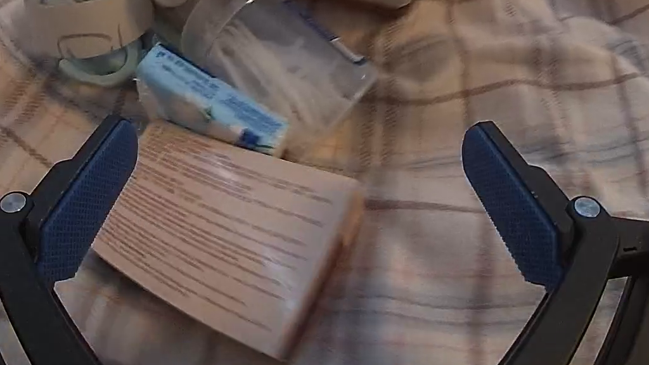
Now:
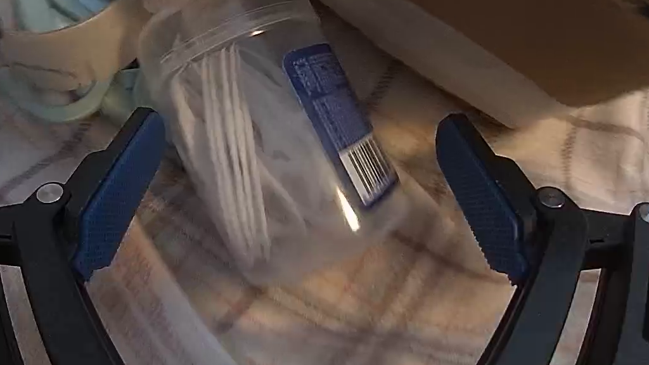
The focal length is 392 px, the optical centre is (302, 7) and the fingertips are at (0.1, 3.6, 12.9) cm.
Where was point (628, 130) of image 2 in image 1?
out of view
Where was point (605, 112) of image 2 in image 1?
out of view
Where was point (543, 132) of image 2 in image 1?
[426, 12]
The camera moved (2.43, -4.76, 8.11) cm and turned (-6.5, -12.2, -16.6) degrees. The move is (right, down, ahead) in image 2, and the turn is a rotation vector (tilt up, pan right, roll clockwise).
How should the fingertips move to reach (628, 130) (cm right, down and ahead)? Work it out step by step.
Match in image 1: out of view, so can't triangulate
Estimated depth ~ 13.1 cm
Right of the camera ~ 15.6 cm
Down from the camera ~ 5.9 cm
From the fingertips = (right, down, depth) - fingertips = (15.6, 5.9, 13.1) - (0.1, 3.6, 12.9) = (15.5, 2.3, 0.2) cm
If I closed now, would that point be between the fingertips? no
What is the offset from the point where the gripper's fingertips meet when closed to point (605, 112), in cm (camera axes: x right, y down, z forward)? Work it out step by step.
Match in image 1: out of view, so can't triangulate
Estimated depth ~ 14.0 cm
Right of the camera ~ 14.5 cm
Down from the camera ~ 5.0 cm
From the fingertips = (right, down, depth) - fingertips = (14.5, 5.0, 14.0) - (0.1, 3.6, 12.9) = (14.4, 1.4, 1.1) cm
If I closed now, would that point be between the fingertips? no
